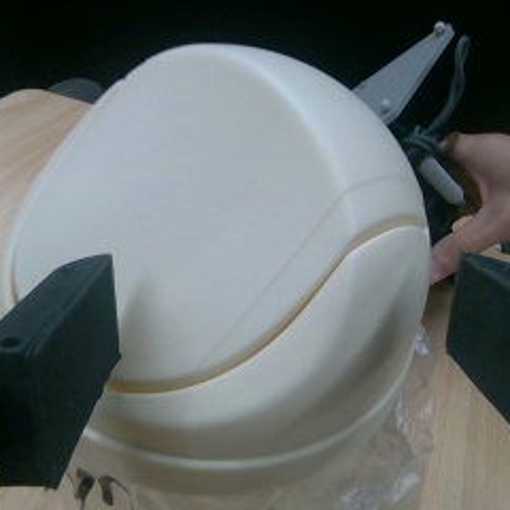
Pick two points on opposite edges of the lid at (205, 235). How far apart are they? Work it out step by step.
Actual size ~ 12.0 cm
Opposite edges: (108, 91), (344, 442)
Size in the image = sqrt((344 - 108)**2 + (442 - 91)**2) = 423 px
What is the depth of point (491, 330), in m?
0.086
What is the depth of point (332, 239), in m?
0.098
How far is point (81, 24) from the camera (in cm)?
123.4
